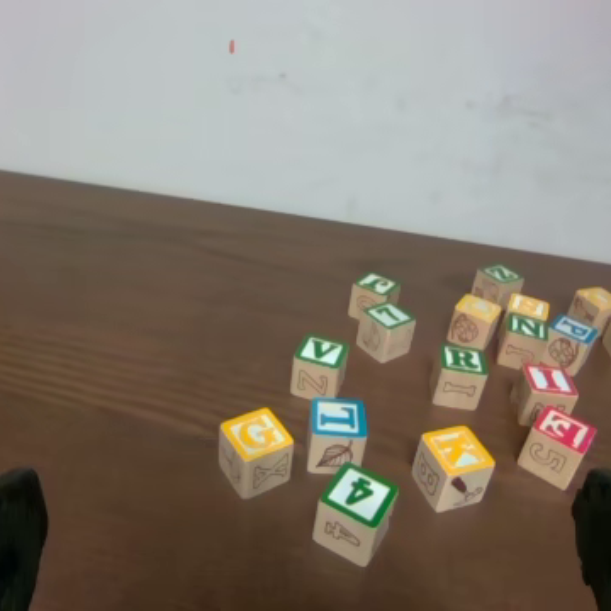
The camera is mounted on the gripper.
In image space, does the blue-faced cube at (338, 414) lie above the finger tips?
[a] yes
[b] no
a
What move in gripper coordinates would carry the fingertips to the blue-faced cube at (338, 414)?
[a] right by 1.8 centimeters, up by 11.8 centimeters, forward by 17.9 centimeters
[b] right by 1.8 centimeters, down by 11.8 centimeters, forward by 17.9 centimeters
b
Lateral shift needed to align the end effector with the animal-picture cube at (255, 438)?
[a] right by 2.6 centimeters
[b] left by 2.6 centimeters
b
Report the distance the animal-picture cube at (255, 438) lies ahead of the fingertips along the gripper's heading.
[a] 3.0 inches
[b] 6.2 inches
b
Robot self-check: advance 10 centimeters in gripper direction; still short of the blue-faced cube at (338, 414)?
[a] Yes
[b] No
a
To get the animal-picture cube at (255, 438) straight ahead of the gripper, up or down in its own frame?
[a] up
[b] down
b
